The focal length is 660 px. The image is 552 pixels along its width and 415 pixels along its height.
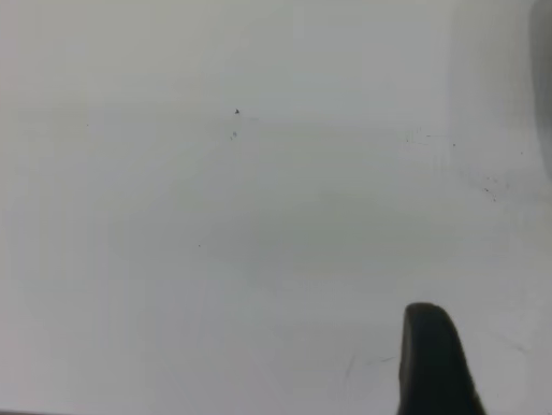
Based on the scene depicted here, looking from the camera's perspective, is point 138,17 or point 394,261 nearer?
point 394,261

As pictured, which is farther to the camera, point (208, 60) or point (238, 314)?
point (208, 60)

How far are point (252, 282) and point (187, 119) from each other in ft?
0.465

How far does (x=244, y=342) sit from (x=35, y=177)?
0.641ft

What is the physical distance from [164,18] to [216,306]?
254 millimetres

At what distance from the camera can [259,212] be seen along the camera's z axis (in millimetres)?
464

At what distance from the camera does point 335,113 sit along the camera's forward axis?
0.502 meters

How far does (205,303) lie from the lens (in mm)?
434

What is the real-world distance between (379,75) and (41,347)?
313 millimetres

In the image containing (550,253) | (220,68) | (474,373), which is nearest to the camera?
(474,373)

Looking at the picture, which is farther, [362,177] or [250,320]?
[362,177]

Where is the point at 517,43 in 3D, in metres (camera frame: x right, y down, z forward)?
(0.195, -0.133, 0.527)

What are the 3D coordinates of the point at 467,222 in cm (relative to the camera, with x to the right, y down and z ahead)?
(13.4, 1.0, 45.7)

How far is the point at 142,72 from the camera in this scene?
0.523 m

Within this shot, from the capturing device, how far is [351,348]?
1.367 ft

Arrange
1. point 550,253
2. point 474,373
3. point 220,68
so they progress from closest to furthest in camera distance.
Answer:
1. point 474,373
2. point 550,253
3. point 220,68

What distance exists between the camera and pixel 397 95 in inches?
19.99

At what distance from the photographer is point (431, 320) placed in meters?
0.115

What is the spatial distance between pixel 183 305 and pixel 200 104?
0.531ft

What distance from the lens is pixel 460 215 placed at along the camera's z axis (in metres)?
0.459

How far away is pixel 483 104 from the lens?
0.502 meters

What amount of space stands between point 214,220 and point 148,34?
17.9 cm

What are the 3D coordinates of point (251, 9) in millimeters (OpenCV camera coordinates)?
(-20, -166, 550)
